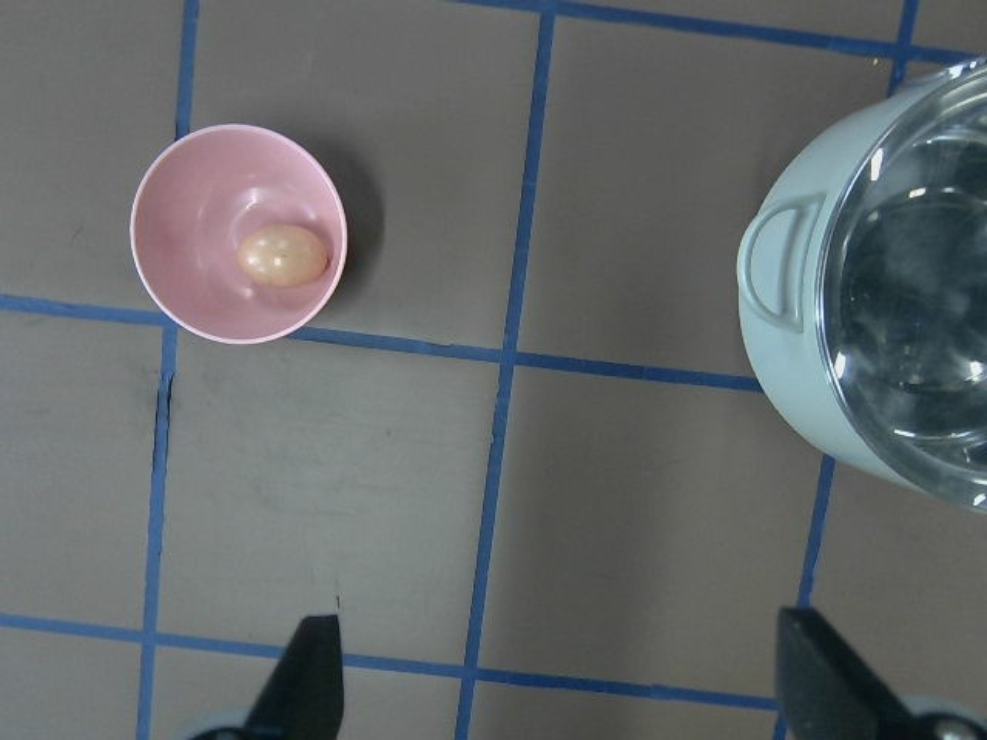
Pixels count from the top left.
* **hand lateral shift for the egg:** 15 centimeters left.
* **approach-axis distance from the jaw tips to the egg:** 32 centimeters.
